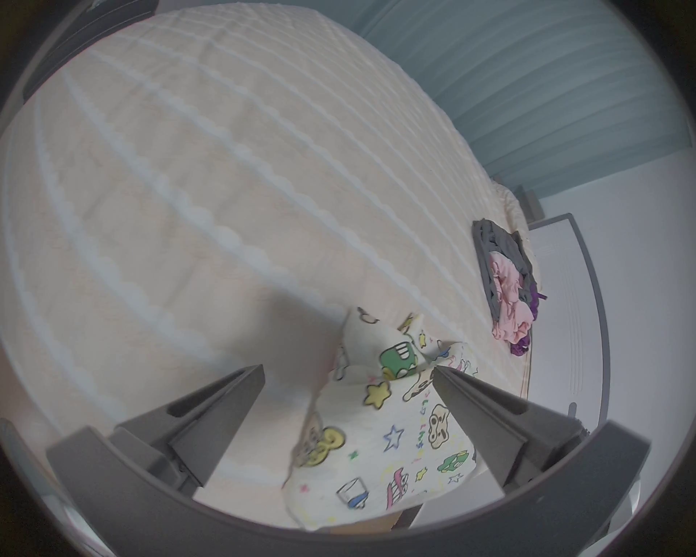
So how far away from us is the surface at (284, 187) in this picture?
Its depth is about 16.6 centimetres.
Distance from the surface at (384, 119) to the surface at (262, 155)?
Roughly 30.3 centimetres.
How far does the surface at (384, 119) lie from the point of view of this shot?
Around 31.1 centimetres.
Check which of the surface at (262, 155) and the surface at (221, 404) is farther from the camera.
The surface at (262, 155), by depth.
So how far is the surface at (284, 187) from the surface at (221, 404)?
roughly 17.6 centimetres
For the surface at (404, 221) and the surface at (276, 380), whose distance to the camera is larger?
The surface at (404, 221) is the more distant one.
